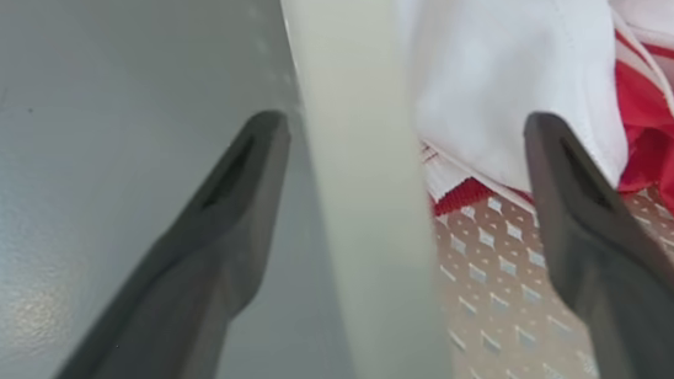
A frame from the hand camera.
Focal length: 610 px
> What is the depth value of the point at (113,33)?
The point at (113,33) sits about 193 millimeters away.
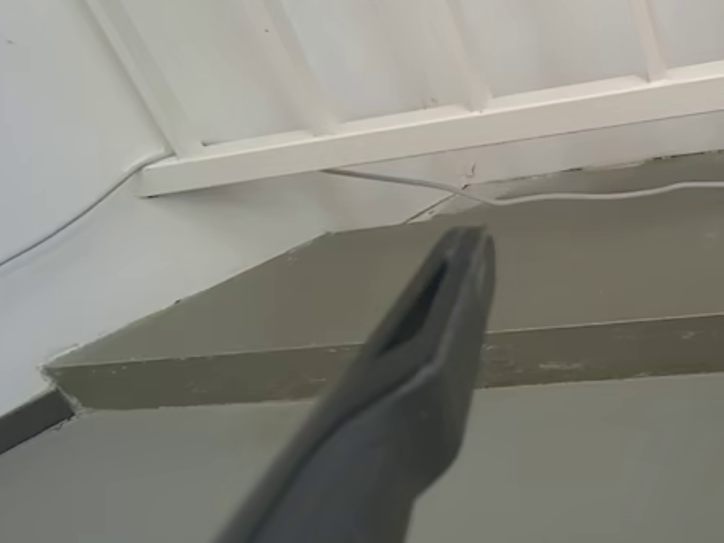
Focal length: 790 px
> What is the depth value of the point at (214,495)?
The point at (214,495) sits about 921 millimeters away.
